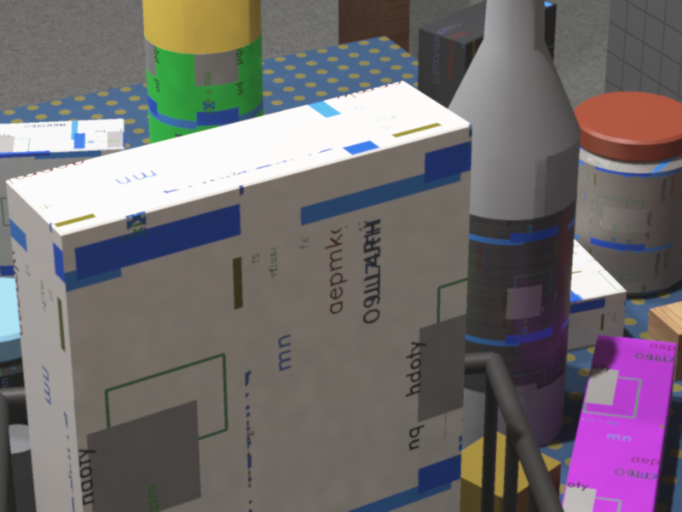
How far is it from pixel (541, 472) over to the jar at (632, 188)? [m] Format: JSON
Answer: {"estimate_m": 0.401}
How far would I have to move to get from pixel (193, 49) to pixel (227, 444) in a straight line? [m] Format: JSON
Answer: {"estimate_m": 0.473}
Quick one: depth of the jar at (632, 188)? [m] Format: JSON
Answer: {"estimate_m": 1.240}
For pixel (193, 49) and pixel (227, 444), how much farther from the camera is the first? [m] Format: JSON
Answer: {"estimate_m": 0.421}
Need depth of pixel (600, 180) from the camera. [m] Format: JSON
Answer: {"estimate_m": 1.246}
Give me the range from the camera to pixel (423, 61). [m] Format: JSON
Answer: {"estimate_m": 1.263}
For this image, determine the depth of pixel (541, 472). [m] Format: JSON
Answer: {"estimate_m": 0.876}
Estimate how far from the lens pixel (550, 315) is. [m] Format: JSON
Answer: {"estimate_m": 1.092}
